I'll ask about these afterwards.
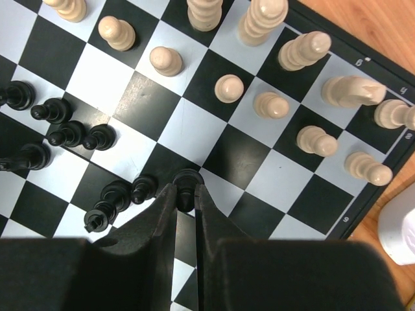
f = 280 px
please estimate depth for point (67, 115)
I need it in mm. 163
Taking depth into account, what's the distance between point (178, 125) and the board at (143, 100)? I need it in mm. 26
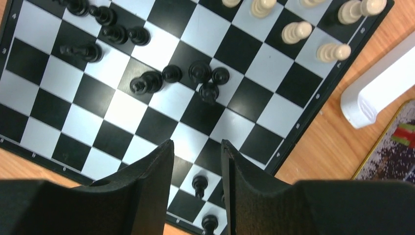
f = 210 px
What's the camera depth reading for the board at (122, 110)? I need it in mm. 193
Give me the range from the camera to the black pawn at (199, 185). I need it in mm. 204
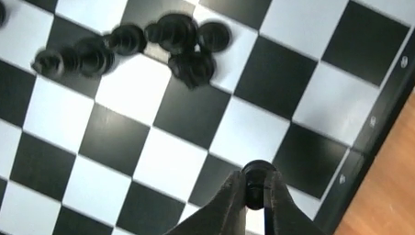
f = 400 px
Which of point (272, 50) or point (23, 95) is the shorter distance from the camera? point (272, 50)
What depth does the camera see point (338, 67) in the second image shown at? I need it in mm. 182
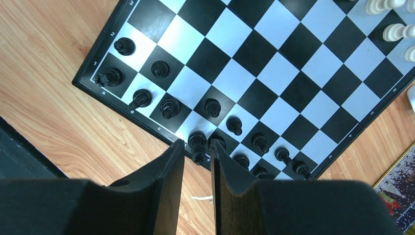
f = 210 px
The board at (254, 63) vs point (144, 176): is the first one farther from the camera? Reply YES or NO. YES
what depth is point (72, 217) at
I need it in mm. 32
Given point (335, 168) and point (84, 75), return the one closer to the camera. point (84, 75)
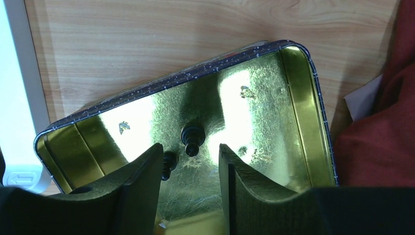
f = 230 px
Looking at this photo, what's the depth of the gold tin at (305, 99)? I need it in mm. 153
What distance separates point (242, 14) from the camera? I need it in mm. 162
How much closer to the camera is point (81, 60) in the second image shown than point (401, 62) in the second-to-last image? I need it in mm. 31
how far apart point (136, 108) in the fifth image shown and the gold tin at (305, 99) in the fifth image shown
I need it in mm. 123
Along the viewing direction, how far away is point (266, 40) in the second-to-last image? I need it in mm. 197
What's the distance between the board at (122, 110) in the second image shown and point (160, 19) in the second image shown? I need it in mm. 86
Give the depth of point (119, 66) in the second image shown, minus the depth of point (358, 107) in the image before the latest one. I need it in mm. -42
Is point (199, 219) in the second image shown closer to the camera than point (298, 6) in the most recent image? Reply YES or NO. NO
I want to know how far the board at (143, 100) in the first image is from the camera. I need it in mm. 165
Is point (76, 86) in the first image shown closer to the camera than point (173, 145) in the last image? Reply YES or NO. YES
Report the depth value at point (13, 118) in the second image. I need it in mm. 196
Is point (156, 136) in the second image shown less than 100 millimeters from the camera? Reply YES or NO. NO
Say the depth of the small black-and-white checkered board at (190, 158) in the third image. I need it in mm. 207
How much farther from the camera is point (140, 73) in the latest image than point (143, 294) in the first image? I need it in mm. 110
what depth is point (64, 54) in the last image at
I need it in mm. 164
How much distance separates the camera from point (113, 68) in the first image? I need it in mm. 161
